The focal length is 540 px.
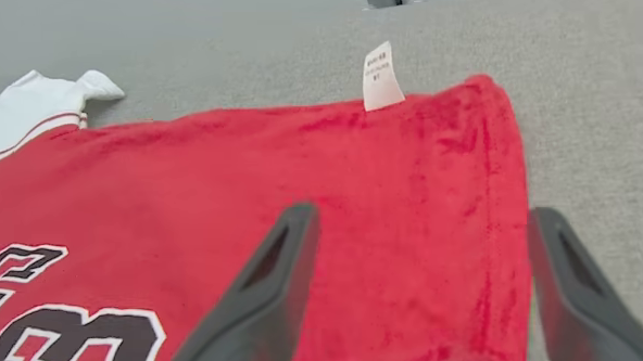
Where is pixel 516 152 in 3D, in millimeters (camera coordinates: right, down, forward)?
(86, -13, 222)

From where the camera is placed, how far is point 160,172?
30.2cm

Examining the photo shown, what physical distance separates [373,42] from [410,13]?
0.168ft

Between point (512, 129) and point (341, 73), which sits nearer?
point (512, 129)

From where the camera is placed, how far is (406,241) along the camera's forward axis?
0.691 feet

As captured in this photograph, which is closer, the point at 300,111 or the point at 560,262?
the point at 560,262

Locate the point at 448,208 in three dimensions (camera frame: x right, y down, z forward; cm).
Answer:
(5.3, 1.2, 21.5)

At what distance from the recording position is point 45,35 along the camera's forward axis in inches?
33.75

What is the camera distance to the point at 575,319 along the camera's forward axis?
74 mm

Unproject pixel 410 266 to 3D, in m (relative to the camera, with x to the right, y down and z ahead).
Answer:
(0.034, 0.033, 0.201)

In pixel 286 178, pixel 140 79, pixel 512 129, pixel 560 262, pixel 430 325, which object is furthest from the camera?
pixel 140 79

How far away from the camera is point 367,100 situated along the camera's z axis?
0.285 meters

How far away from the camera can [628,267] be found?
0.173 m

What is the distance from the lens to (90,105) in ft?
1.347

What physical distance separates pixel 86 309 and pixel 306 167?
0.370 ft

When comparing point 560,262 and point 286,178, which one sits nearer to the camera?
point 560,262

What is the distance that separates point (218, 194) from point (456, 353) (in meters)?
0.153

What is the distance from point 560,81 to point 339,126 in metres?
0.120

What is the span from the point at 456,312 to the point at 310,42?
26.4 centimetres

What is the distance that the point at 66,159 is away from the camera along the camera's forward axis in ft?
1.083

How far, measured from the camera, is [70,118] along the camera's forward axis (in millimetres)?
361

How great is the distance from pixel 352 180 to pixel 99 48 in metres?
0.709

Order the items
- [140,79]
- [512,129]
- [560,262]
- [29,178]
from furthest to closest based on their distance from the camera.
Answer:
[140,79], [29,178], [512,129], [560,262]
